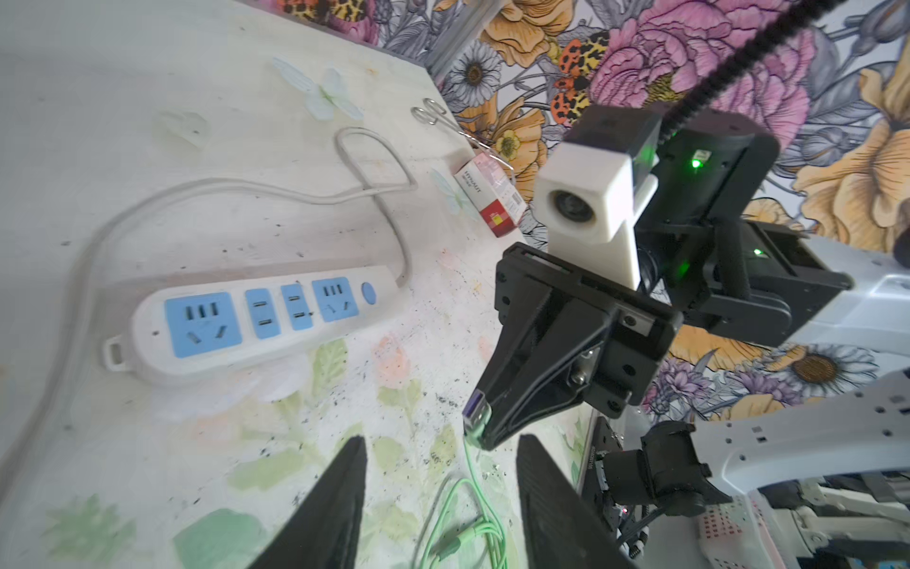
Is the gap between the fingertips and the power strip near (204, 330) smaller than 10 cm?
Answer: no
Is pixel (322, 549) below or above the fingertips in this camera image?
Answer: below
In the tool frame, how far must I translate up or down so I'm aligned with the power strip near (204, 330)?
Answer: 2.7 cm down
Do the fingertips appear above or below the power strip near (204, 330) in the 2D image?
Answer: below
